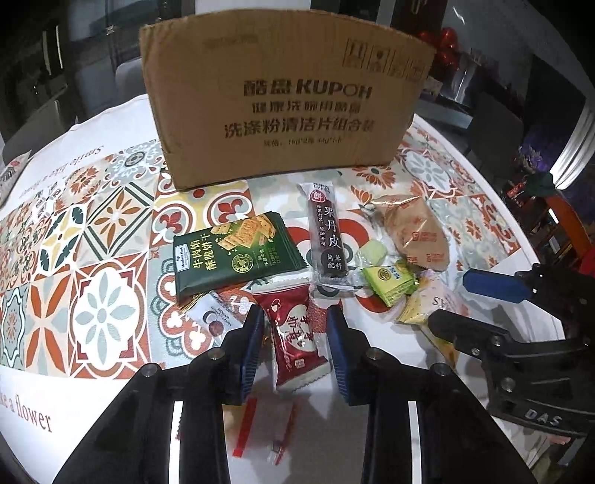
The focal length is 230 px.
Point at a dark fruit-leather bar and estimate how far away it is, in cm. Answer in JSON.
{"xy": [329, 238], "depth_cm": 15.4}
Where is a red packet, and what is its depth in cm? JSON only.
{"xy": [294, 331], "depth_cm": 11.6}
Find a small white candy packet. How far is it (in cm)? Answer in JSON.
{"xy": [214, 320], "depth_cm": 12.3}
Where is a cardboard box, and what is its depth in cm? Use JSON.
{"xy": [286, 97], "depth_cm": 13.9}
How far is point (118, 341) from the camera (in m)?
0.12
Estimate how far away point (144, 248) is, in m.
0.15
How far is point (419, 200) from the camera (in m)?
0.15
